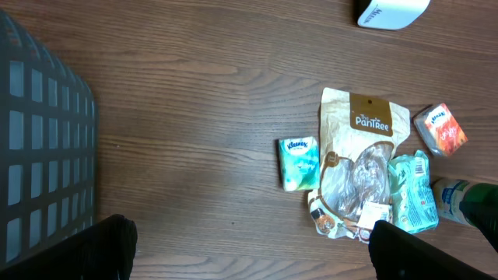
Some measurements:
[request] If the screen darkens row by row starting at the top, which of the white barcode scanner or the teal packet at [415, 218] goes dark first?
[reply] The white barcode scanner.
[request] Taking min over x of the image's centre point and the white barcode scanner, which would be picked, the object or the centre?
[reply] The centre.
[request] Trimming the image from the top edge downward, which of the white barcode scanner or the teal packet at [415, 218] stays visible longer?
[reply] The teal packet.
[request] Turn this picture through a half turn: is the white barcode scanner then on the left or right of it?
[reply] Left.
